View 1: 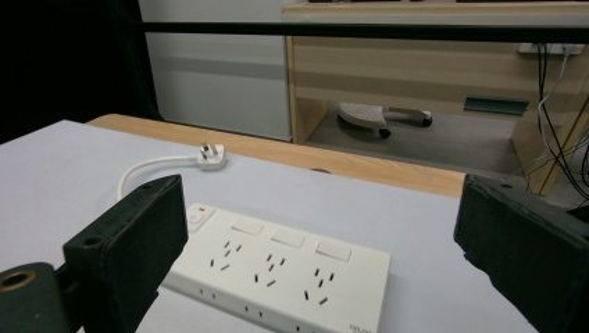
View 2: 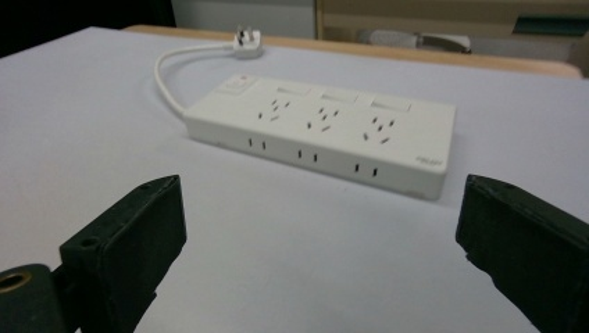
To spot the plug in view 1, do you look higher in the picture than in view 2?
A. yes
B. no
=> B
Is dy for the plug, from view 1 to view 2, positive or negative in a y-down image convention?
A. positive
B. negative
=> B
